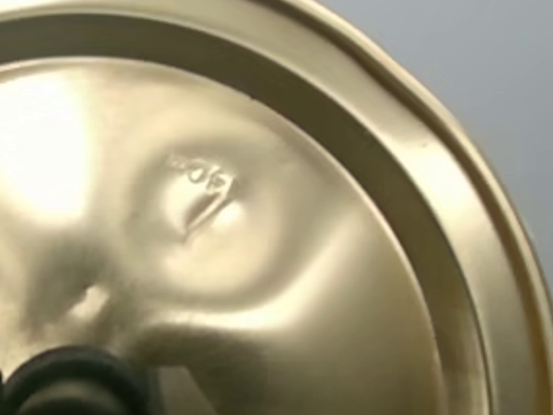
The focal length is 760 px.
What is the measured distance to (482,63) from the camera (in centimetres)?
43.6

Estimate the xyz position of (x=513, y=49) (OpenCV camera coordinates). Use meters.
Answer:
(0.127, -0.087, 0.438)

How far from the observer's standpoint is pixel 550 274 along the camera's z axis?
0.474 metres

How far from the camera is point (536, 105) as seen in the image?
44.5 centimetres

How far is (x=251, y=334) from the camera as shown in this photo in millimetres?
146

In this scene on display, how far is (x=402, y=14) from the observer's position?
42.3 centimetres

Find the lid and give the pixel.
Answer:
(86, 216)

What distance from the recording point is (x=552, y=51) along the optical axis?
44.2cm

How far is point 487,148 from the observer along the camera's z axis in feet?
1.449

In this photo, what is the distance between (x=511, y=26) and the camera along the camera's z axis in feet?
1.430
